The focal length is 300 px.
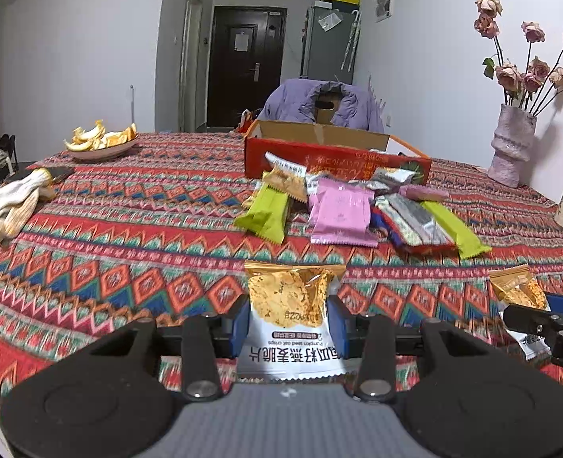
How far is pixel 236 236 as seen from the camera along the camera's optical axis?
0.323 meters

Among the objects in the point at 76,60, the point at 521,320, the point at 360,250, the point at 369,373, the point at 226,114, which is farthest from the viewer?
the point at 226,114

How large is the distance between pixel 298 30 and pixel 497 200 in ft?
15.276

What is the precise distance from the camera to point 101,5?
190.3 centimetres

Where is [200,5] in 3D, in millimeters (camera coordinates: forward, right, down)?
(3200, -1158, -3126)

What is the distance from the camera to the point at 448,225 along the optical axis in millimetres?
358

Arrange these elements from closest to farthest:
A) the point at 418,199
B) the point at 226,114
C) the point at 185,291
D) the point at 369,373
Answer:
the point at 369,373, the point at 185,291, the point at 418,199, the point at 226,114

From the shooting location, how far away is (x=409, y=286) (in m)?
0.268

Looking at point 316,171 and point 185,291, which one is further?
point 316,171

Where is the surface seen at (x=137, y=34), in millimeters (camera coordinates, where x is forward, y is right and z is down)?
(2138, -1387, -1837)

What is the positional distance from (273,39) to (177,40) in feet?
6.416

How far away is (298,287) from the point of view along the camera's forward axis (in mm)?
153

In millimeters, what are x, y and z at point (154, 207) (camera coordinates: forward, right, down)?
(368, -168, -29)

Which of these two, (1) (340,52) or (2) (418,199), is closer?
(2) (418,199)

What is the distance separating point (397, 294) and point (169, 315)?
0.198 metres

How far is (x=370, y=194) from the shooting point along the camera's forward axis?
1.214 feet

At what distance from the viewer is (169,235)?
31.3 cm

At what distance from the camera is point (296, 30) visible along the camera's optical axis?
3.993 m

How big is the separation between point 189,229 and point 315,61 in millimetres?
3060

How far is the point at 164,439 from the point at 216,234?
289mm

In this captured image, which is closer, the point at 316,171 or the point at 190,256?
the point at 190,256

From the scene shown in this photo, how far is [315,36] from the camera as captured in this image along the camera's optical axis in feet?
8.640

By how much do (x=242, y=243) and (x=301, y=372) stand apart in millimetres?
203
